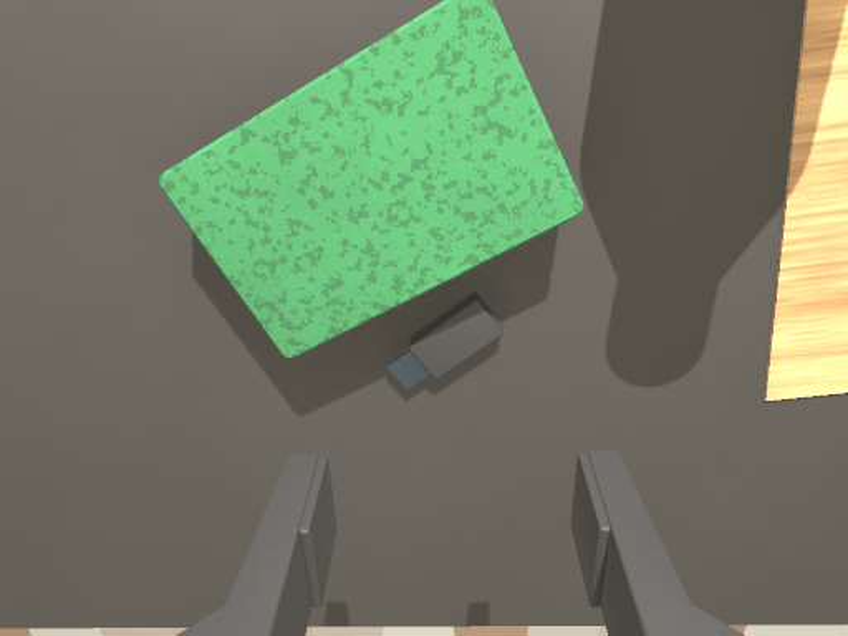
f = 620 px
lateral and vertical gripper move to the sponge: Left by 0.02m / up by 0.04m.
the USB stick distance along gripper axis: 0.09m.
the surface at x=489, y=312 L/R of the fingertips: Right.
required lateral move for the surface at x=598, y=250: Right.
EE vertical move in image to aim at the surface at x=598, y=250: Up.
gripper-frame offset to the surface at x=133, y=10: Left by 0.09m / up by 0.09m / forward by 0.11m.
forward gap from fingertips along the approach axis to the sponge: 0.08m.
